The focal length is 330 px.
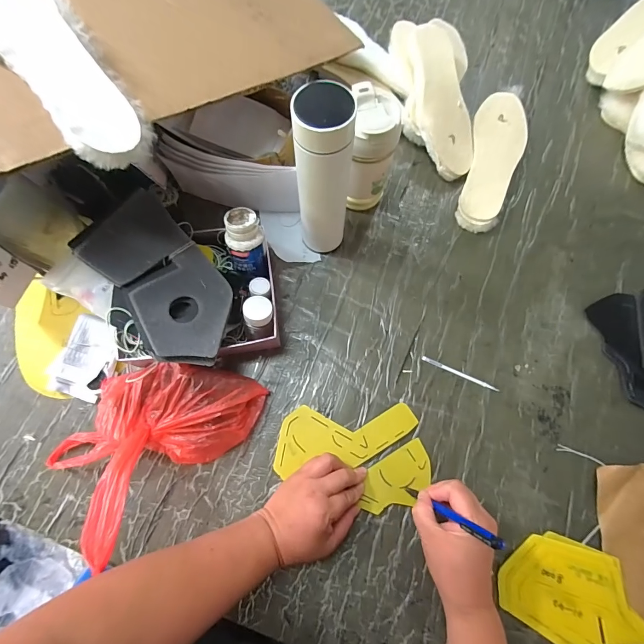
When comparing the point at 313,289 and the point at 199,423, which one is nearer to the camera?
the point at 199,423

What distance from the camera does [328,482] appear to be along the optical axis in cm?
38.3

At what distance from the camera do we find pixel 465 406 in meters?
0.46

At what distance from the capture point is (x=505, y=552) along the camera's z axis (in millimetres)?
399

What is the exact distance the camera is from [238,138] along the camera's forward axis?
1.641ft

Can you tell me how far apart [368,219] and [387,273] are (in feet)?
0.32

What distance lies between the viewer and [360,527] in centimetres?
41.2

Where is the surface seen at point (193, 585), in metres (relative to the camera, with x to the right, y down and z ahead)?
(-0.112, 0.229, 0.290)

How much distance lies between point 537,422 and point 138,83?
2.057 feet

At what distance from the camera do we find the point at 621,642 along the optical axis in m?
0.37

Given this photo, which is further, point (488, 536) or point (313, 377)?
point (313, 377)

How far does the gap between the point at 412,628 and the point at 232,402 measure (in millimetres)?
329

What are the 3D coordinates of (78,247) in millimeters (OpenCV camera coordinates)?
(-282, -86, 385)

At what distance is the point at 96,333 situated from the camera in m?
0.46

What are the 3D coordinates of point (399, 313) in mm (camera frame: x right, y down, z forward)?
(116, -13, 495)

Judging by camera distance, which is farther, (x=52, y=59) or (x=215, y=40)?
(x=215, y=40)

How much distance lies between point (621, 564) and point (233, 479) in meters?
0.47

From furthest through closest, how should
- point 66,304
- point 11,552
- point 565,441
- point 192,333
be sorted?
point 11,552 → point 66,304 → point 565,441 → point 192,333

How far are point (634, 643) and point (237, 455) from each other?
49.5cm

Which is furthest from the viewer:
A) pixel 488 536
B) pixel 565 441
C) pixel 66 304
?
pixel 66 304

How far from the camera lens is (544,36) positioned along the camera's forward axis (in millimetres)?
624

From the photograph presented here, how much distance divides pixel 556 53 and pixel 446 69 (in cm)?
26.8

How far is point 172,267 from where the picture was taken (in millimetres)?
424
